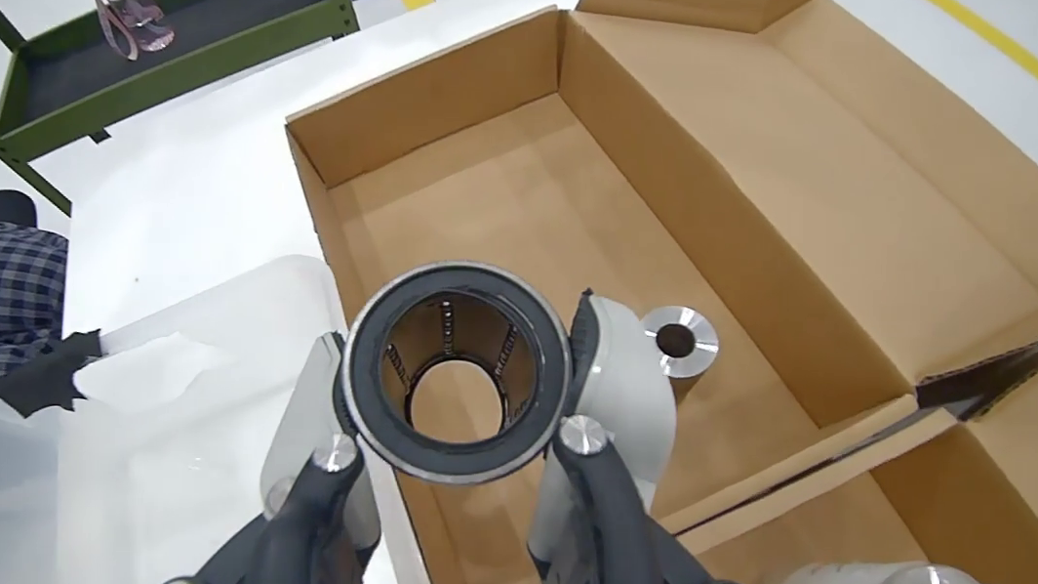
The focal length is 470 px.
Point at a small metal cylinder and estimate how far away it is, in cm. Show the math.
Pixel: (683, 336)
Edge pixels: (669, 305), (699, 376)
Size in pixels = sqrt((699 - 669)**2 + (376 - 305)**2) = 77 px
True size ~ 3.7 cm
Depth = focal length * true size / size in pixels = 470 * 3.7 / 77 = 22.6 cm
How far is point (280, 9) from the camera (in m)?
0.837
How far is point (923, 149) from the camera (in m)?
0.310
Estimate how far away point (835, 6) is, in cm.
36.4
